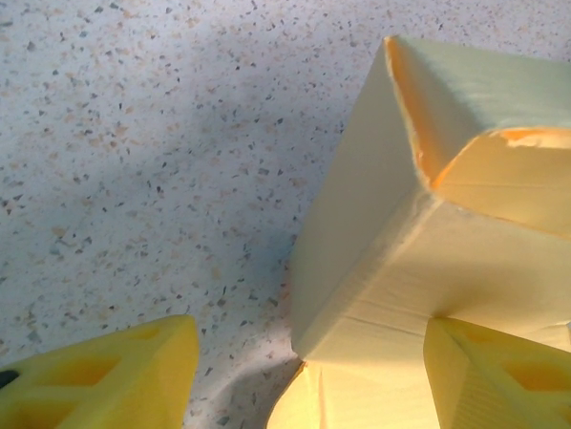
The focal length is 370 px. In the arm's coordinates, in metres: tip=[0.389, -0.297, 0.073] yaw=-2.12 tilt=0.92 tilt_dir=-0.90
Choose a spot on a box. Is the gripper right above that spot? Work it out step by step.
Box: at (401, 257)
Going straight down, the gripper lands at: (248, 337)
Error right in the image ~ 0.006 m
Error up in the image ~ 0.015 m
Image right, in the arm's axes = (cos(yaw), sin(yaw)) = (cos(-2.12), sin(-2.12)) = (-0.522, -0.853)
Image up, in the arm's axes = (-sin(yaw), cos(yaw)) = (0.853, -0.522)
Move = error right * image right + error up * image up = 0.006 * (-0.522, -0.853) + 0.015 * (0.853, -0.522) = (0.010, -0.013) m
New position = tip + move = (0.389, -0.297) + (0.010, -0.013) = (0.399, -0.310) m
Length of the move = sqrt(0.010**2 + (-0.013)**2) = 0.016 m
Lined up (within 0.02 m)? 0.016 < 0.02, so yes
